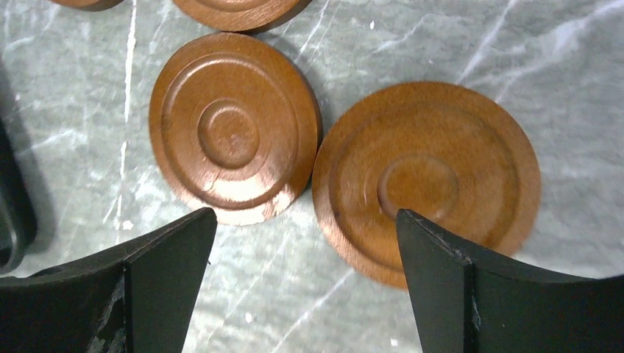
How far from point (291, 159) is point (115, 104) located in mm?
134

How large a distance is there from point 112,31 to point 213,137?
3.88 inches

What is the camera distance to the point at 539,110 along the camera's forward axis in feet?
0.48

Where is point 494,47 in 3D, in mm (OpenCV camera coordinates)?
(82, -59, 147)

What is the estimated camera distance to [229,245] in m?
0.21

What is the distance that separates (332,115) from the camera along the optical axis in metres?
0.17

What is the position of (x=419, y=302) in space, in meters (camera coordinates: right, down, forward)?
(0.037, 0.046, 0.116)

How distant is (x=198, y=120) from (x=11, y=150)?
0.595ft

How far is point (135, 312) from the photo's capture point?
0.09 m

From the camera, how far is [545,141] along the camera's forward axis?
0.490 feet

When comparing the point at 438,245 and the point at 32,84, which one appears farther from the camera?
the point at 32,84

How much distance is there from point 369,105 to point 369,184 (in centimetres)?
4.1

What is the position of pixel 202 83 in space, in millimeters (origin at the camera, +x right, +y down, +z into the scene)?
(-66, -53, 183)

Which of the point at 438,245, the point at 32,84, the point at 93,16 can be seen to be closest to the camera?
the point at 438,245

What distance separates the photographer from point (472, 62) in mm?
151

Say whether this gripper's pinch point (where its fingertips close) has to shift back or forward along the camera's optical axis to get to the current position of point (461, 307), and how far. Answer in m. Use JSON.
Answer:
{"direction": "back", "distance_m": 0.067}

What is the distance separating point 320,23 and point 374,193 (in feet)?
0.31

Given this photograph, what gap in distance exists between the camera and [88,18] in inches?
8.10

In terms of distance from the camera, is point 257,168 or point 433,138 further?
point 257,168

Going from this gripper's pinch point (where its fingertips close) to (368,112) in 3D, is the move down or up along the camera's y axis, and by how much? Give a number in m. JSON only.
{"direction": "up", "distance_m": 0.050}

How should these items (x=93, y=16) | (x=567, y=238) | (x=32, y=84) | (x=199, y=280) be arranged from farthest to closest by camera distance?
(x=32, y=84) → (x=93, y=16) → (x=567, y=238) → (x=199, y=280)

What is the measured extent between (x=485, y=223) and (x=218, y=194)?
148 mm

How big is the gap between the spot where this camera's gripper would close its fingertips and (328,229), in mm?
33

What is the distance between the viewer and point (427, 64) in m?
0.16

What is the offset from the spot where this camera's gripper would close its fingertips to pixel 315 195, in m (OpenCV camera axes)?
(0.004, -0.007, 0.027)

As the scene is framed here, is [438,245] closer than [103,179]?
Yes

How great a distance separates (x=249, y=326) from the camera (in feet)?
0.73
